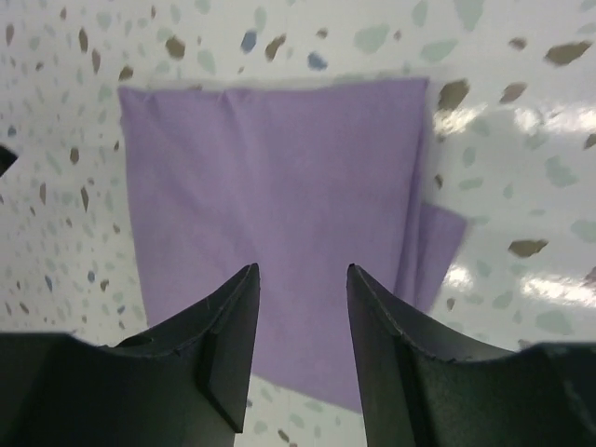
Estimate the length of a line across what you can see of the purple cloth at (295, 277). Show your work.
Real span ≈ 24.4 cm
Edges: (289, 91), (299, 391)
Span in pixels = √((299 − 289)² + (391 − 91)²) = 300 px
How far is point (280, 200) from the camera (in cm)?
27.2
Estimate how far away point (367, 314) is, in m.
0.098
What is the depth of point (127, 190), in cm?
35.3
